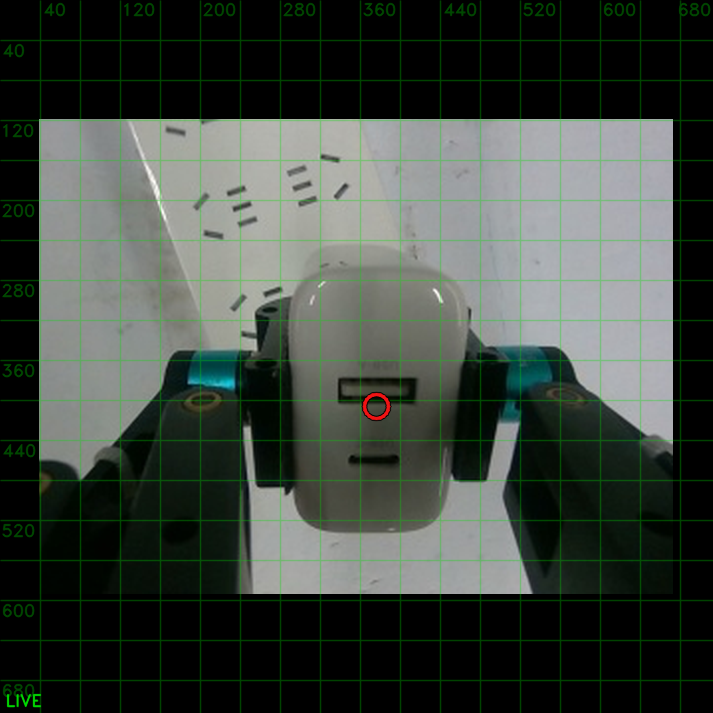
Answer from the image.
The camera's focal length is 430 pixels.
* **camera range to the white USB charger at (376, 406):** 3 inches.
